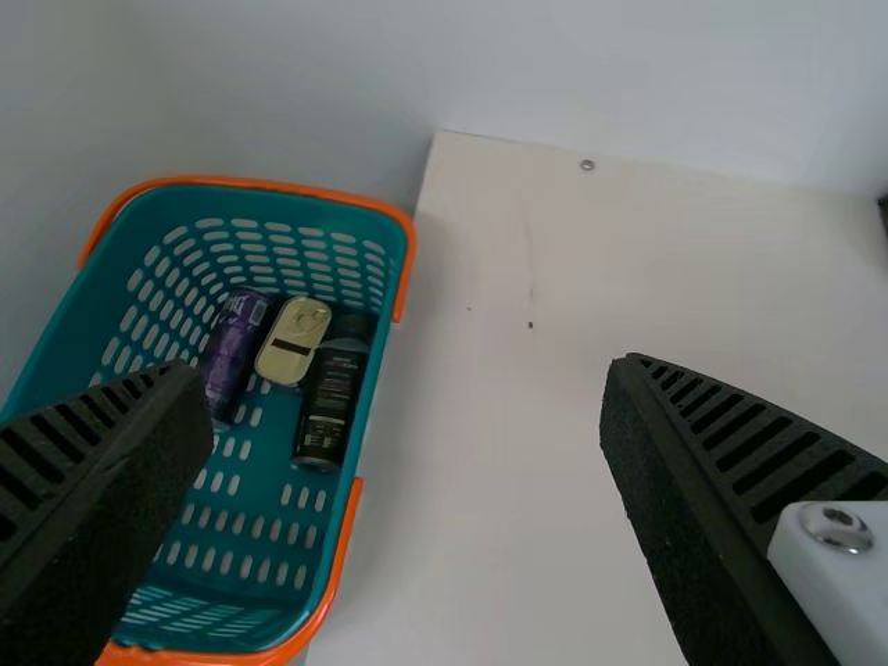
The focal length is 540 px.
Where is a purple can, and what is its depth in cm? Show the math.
Position in the image: (226, 360)
Opposite edges: (207, 347), (251, 364)
Size in the image = √((251 - 207)² + (364 - 347)²) = 47 px
True size ≈ 4.7 cm
Distance = focal length · true size / size in the image = 540 · 4.7 / 47 = 54.0 cm
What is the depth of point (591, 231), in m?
0.538
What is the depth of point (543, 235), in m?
0.534
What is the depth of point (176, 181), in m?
0.491
